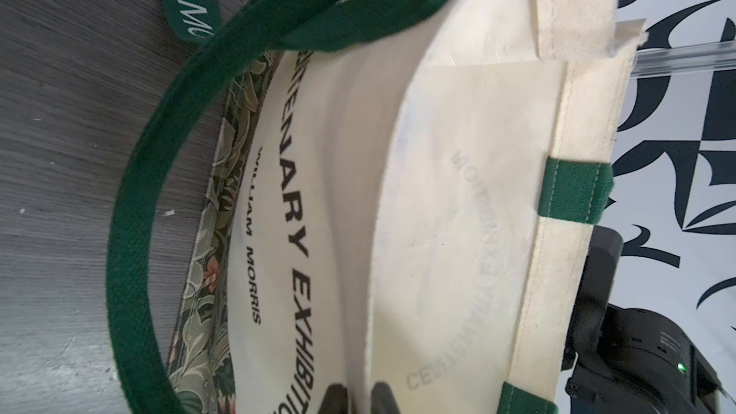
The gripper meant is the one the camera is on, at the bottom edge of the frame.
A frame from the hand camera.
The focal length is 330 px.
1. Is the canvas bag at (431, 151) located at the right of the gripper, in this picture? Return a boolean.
true
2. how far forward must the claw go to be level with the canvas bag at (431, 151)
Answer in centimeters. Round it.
19 cm
